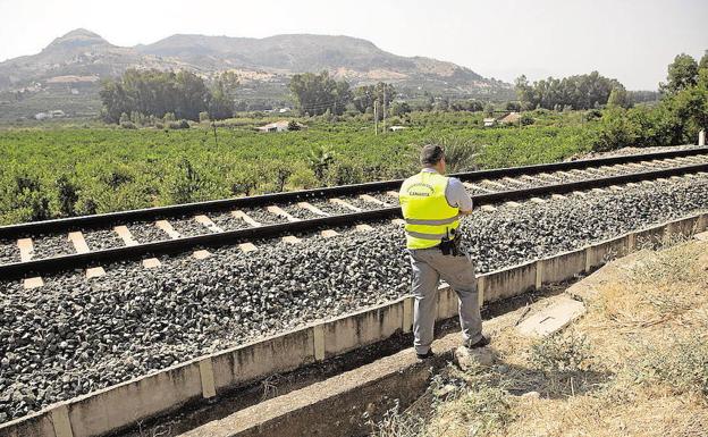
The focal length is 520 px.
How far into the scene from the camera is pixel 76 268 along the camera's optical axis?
594cm

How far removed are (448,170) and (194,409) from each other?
37.7ft

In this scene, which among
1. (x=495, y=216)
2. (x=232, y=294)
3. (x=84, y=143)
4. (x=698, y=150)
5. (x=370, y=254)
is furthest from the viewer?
(x=84, y=143)

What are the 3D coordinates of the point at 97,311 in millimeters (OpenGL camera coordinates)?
(-2328, -843, -4742)

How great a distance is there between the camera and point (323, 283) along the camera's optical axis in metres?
5.52

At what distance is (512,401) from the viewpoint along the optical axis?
12.5ft

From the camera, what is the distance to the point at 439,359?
4.52 m

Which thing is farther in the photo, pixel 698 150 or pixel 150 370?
pixel 698 150

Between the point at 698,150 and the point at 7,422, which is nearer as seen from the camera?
the point at 7,422

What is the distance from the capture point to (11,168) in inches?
603

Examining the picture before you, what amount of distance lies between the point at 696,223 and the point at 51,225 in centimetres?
939

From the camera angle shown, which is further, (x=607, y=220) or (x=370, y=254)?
(x=607, y=220)

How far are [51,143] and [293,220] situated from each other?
4428 centimetres

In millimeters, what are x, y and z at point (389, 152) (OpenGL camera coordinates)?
(1711, 3151, -25062)

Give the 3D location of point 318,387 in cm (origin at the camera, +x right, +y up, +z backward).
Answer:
(-27, -130, -402)

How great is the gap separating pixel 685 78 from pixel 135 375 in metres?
49.4

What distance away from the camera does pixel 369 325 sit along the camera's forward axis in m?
5.01

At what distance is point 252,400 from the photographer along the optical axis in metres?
4.38

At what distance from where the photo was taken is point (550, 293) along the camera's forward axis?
6.29 meters

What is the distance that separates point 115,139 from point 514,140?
128 feet

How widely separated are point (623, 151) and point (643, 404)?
15128 millimetres

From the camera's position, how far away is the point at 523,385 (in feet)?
13.5

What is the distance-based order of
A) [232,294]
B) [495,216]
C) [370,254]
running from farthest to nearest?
1. [495,216]
2. [370,254]
3. [232,294]
